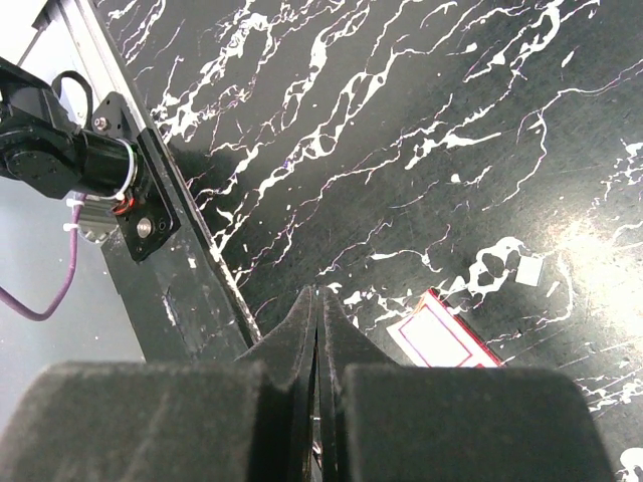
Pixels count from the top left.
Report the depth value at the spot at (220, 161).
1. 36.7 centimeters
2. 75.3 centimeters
1.

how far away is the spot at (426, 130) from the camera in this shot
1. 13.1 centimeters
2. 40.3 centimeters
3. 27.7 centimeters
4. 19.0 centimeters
3.

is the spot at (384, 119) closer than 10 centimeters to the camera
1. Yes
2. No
2.

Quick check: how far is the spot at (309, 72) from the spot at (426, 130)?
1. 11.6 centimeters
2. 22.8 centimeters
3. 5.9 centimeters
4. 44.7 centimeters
1.

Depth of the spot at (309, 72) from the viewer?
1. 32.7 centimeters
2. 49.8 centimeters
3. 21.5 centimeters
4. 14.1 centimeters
1.

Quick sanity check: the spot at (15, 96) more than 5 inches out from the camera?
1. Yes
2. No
1.

